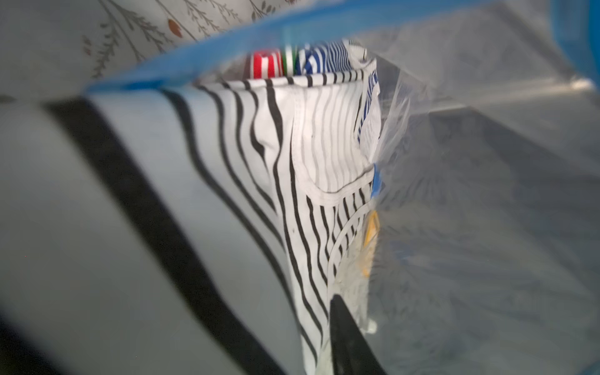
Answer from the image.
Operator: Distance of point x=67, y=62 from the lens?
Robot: 3.1 inches, roughly.
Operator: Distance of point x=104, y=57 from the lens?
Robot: 3.5 inches, roughly.
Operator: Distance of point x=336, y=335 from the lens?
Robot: 2.9 inches, roughly.
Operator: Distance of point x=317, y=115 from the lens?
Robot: 6.4 inches, roughly.
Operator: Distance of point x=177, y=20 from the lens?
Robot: 4.5 inches, roughly.
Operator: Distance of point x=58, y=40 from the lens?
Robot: 3.1 inches, roughly.
